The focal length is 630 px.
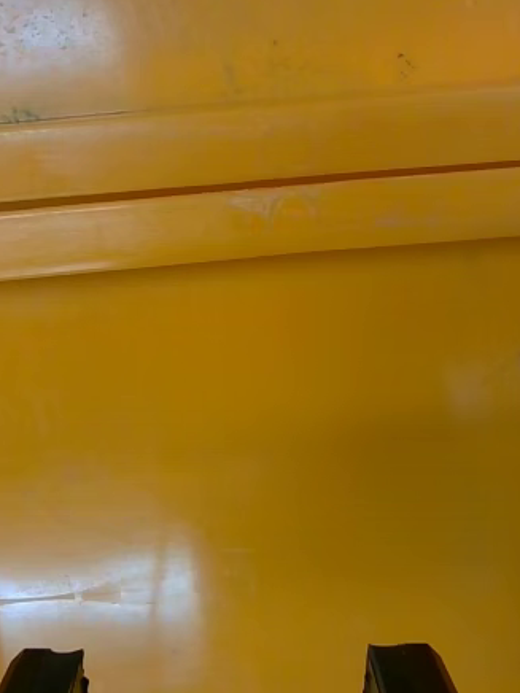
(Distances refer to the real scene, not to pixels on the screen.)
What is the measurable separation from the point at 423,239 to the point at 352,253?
66 millimetres

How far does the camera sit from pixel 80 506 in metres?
0.23

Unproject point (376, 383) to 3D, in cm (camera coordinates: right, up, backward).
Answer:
(4.1, -1.3, -22.1)

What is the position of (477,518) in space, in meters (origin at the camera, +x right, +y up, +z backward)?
(0.084, -0.067, -0.241)

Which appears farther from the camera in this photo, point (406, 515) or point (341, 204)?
point (406, 515)

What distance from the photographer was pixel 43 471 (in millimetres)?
222

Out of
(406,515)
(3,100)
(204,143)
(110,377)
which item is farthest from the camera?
(406,515)

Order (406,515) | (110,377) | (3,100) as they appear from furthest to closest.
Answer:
1. (406,515)
2. (110,377)
3. (3,100)

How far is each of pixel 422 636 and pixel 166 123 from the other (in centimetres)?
22.7

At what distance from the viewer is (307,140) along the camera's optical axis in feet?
0.44

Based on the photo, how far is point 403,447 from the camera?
229 mm

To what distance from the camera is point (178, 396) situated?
0.22m

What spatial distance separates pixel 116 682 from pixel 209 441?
0.12m

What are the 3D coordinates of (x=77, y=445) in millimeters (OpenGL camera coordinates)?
(-65, -36, -220)

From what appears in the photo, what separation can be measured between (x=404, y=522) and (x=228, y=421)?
80mm

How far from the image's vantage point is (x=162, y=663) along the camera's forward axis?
252 mm

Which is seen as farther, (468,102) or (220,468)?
(220,468)

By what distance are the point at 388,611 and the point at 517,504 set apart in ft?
0.22

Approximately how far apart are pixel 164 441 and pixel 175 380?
24 millimetres

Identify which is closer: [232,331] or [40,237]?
[40,237]

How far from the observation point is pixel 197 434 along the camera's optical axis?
222 mm

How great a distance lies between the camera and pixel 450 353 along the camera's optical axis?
22.0 centimetres

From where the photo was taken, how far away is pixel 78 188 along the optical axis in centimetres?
13.3
